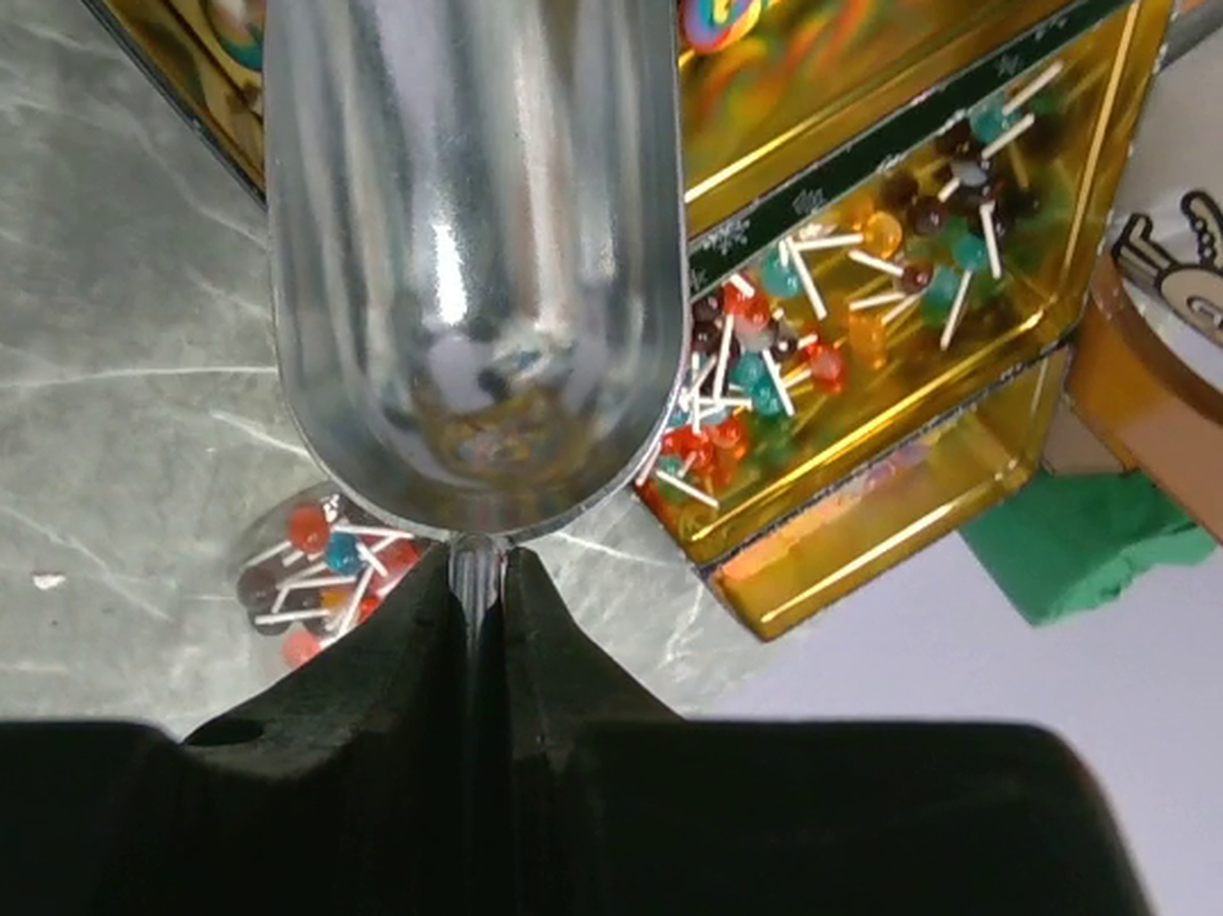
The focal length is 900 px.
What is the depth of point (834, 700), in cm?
76.4
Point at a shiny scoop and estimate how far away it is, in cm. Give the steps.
Position in the image: (477, 140)
Opposite edges: (275, 231), (682, 213)
Apparent size = sqrt((682 - 275)^2 + (231 - 213)^2) = 407 px
True size: about 5.7 cm
Distance from the camera = focal length * true size / apparent size = 900 * 5.7 / 407 = 12.6 cm
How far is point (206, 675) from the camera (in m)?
0.36
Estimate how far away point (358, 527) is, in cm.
29.1
